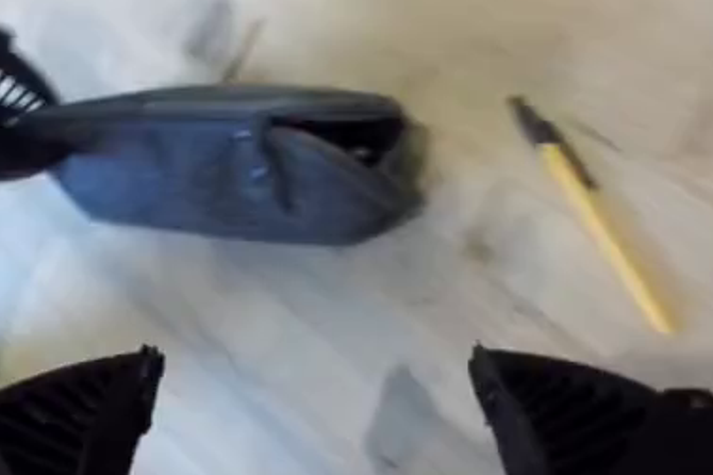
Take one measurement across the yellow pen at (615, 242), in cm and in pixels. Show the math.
Actual size ≈ 14.5 cm
Opposite edges: (520, 99), (672, 328)
Size in the image = √((672 - 520)² + (328 - 99)²) = 275 px
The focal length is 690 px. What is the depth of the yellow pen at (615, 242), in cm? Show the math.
Distance from the camera = focal length · actual size / size in the image = 690 · 14.5 / 275 = 36.4 cm
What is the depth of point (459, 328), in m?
0.386
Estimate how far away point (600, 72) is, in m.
0.367
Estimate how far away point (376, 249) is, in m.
0.407
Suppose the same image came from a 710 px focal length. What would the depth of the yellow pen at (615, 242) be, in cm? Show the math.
Distance from the camera = focal length · actual size / size in the image = 710 · 14.5 / 275 = 37.4 cm
